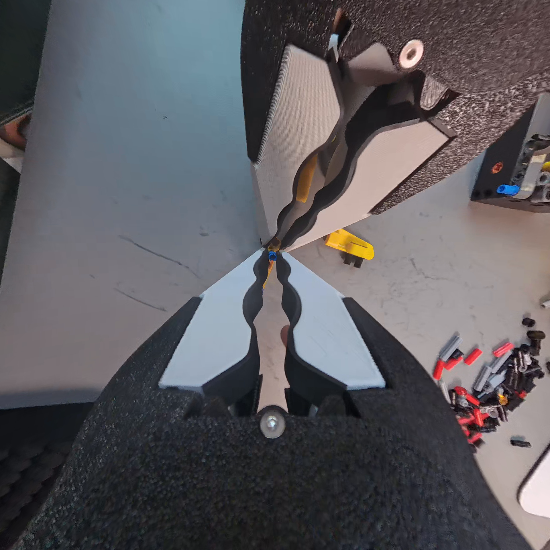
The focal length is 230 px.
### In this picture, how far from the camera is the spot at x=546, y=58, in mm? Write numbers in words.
Sixty-one millimetres

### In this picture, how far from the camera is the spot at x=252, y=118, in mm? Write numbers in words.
Eighty-six millimetres

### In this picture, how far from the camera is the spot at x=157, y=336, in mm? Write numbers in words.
Seventy-eight millimetres

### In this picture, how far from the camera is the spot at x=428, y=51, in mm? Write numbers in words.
Sixty-two millimetres

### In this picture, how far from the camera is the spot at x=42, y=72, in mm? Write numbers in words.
One hundred thirty-one millimetres

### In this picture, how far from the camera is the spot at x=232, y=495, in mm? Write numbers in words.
Forty-two millimetres

